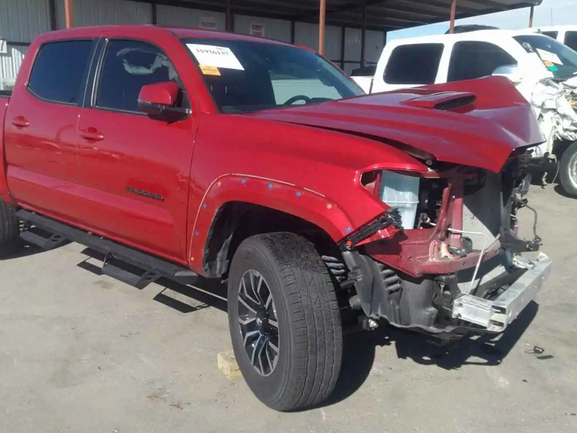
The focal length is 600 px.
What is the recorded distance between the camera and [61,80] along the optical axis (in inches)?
173

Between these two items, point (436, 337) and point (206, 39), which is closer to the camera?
point (436, 337)

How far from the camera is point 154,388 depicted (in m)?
3.29

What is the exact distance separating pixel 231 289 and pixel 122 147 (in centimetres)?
120

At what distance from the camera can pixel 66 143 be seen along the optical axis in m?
4.16

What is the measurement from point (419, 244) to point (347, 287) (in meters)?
0.55

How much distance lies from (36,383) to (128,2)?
59.3 feet

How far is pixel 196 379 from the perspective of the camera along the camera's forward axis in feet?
11.2

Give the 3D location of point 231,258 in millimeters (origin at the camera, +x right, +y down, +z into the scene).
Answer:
(-327, 244, 3428)

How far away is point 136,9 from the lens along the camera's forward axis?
19.4m

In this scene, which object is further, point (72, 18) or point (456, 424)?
point (72, 18)

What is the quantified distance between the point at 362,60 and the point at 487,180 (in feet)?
75.5

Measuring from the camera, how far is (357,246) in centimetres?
263

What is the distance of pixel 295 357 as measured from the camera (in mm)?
2848

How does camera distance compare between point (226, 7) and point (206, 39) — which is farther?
point (226, 7)

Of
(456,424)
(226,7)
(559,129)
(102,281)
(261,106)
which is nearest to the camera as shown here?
(456,424)

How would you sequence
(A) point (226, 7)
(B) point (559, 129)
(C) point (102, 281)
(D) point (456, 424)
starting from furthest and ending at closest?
(A) point (226, 7)
(B) point (559, 129)
(C) point (102, 281)
(D) point (456, 424)

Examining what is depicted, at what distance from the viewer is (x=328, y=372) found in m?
2.92

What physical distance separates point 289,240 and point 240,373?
94 cm

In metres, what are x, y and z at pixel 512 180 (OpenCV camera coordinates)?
(1.21, -0.19, 3.35)

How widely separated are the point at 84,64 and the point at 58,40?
1.85 feet

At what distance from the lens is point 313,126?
2961mm

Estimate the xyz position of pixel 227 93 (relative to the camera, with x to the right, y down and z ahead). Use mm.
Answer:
(-365, -731, 3541)
